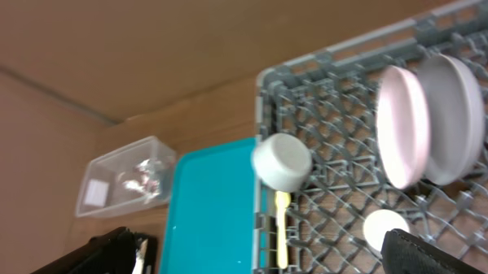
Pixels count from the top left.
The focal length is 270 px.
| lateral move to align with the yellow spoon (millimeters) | right 47 |
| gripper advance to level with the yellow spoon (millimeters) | 358 |
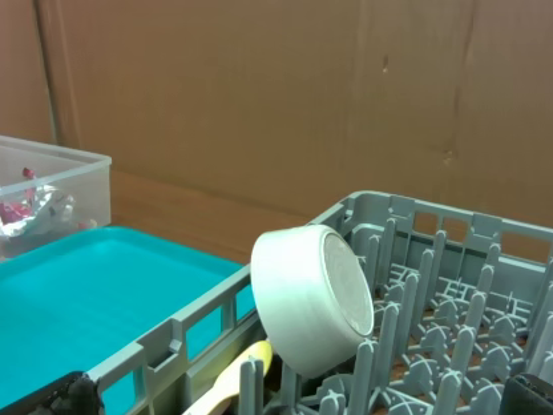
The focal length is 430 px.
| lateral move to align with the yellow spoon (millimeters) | left 48 |
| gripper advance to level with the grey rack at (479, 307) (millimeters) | 255 |
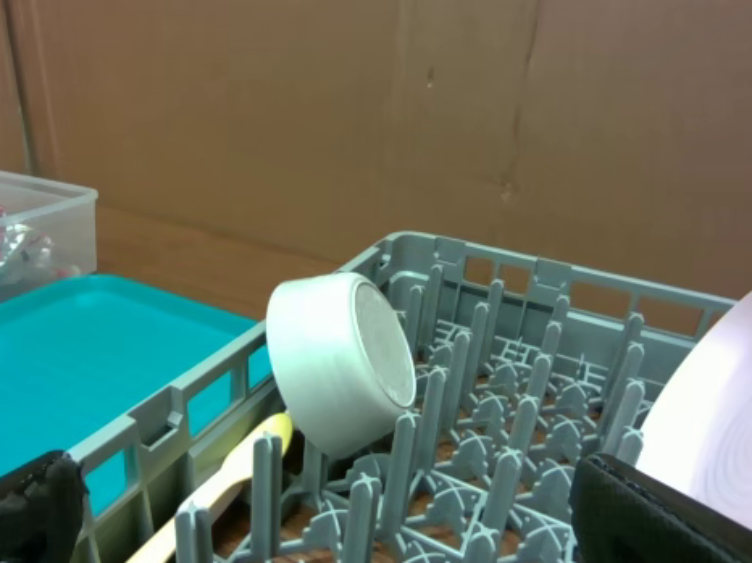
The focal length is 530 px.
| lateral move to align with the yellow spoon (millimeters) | left 59 |
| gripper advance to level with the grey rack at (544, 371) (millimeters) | 260 |
